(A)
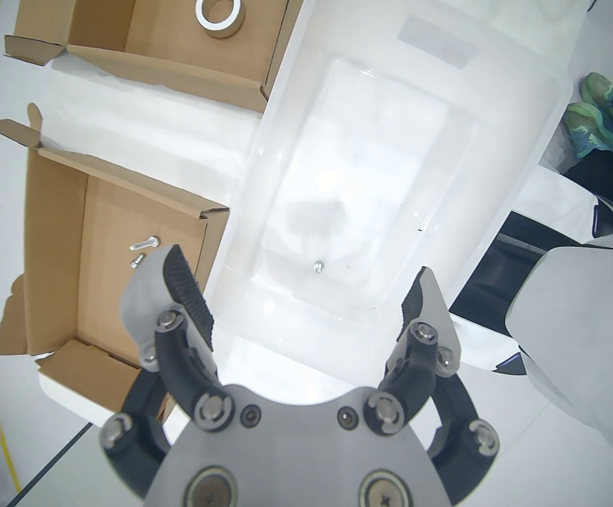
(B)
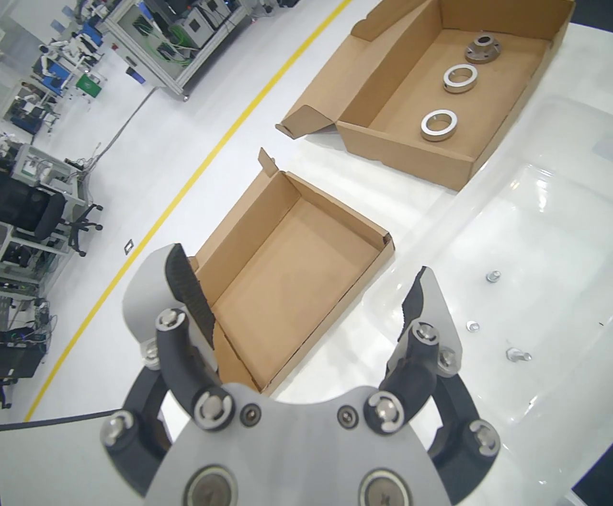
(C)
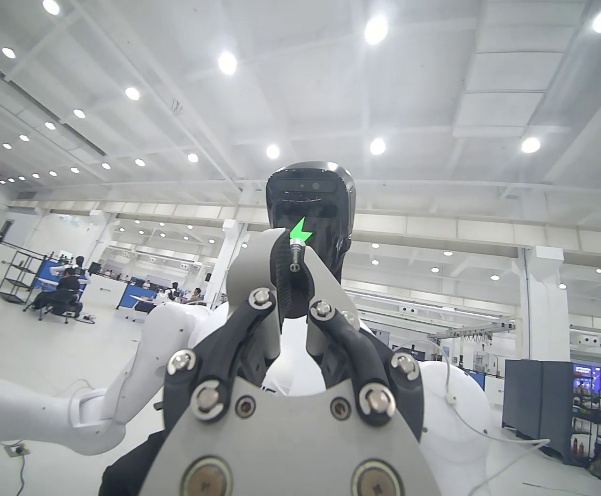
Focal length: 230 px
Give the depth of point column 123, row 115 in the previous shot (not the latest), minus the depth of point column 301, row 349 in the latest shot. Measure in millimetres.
2893 mm

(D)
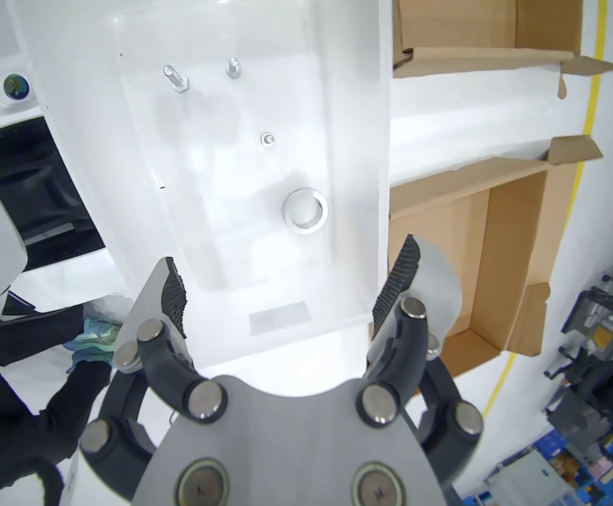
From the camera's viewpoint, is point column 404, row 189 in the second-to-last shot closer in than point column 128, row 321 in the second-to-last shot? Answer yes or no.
yes

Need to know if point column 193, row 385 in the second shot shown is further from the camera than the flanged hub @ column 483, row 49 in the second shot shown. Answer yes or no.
no

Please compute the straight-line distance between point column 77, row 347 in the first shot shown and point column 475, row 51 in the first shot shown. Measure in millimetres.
668 mm

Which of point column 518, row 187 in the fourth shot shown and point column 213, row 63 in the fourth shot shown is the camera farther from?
point column 518, row 187 in the fourth shot shown

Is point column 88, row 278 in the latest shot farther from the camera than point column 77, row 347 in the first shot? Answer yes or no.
yes

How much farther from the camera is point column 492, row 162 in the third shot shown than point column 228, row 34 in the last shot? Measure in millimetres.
3024 mm

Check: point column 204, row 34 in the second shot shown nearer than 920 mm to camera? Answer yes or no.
no

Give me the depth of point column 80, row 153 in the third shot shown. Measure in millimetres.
5316 mm

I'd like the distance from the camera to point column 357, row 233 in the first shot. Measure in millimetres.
274 mm

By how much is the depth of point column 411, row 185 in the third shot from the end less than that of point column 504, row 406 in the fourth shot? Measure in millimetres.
2002 mm

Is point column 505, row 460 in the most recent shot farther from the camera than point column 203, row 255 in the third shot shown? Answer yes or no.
no

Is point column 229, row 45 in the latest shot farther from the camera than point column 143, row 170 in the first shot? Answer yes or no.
no

